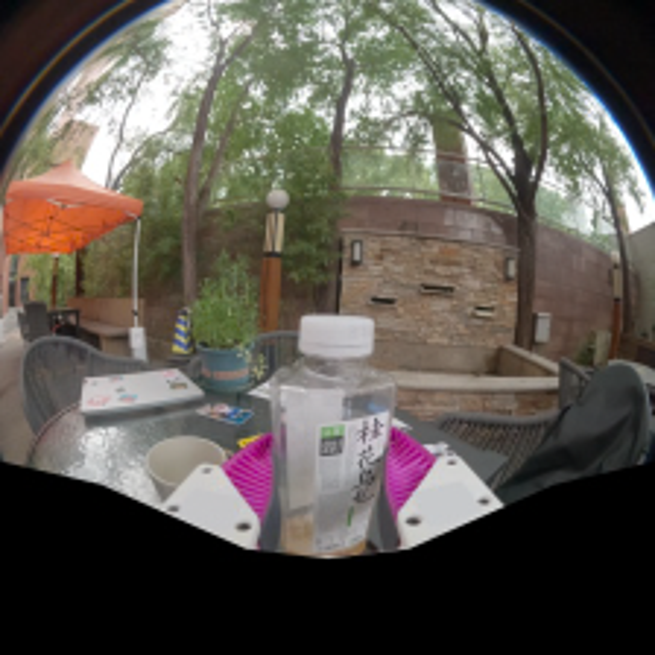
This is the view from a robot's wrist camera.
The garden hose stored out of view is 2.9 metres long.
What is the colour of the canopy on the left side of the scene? The canopy is orange.
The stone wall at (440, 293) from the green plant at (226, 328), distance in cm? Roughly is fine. approximately 308 centimeters
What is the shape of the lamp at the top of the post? The lamp at the top of the post is spherical.
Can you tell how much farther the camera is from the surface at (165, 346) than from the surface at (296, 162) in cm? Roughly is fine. approximately 75 centimeters
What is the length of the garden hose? 2.9 metres
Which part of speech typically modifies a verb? An adverb
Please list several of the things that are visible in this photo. Bottle, cup, laptop, table, chairs, potted plant, canopy, trees
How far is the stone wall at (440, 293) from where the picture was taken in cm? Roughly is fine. approximately 311 centimeters
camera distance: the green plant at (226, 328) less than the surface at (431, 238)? yes
